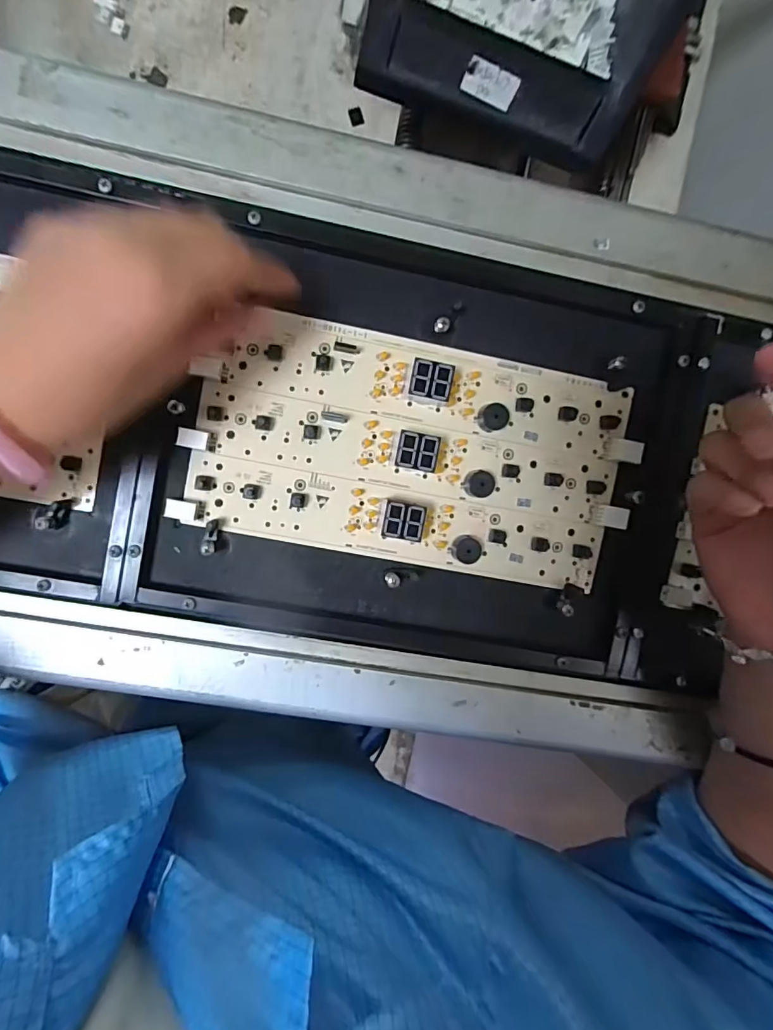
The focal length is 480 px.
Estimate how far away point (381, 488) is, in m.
0.28
